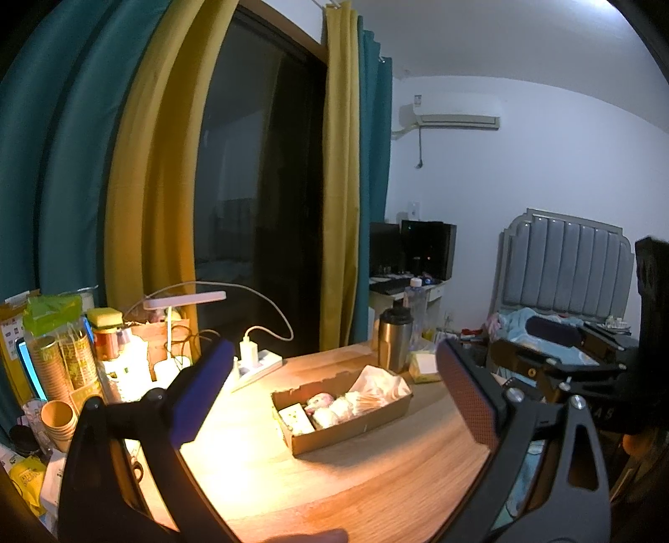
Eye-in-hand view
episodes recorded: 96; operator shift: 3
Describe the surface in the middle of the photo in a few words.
a light wooden tabletop
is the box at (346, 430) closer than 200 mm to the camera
No.
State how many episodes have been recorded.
96 episodes
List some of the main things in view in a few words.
curtains, cardboard tray, metal flask, lamp, bed, monitors
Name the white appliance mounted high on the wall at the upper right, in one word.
conditioner
